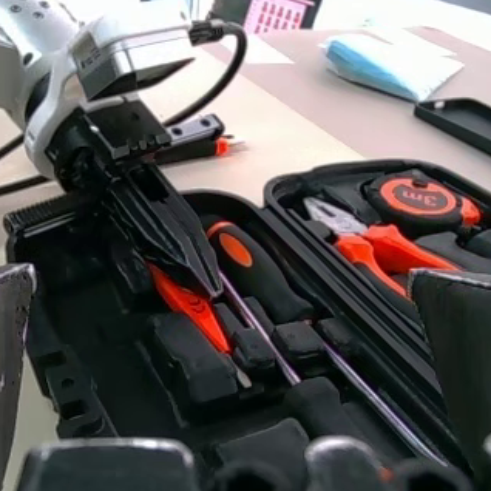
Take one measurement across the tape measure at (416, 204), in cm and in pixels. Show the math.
True size ≈ 5.8 cm
Opposite edges: (375, 181), (457, 227)
Size in pixels = √((457 - 375)² + (227 - 181)²) = 94 px
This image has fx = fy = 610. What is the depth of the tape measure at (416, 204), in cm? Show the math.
Distance = focal length · true size / size in pixels = 610 · 5.8 / 94 = 37.6 cm
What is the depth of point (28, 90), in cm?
31.7
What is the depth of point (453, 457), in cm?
19.8
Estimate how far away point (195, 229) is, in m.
0.291
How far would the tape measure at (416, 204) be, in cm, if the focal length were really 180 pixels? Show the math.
Distance = focal length · true size / size in pixels = 180 · 5.8 / 94 = 11.1 cm
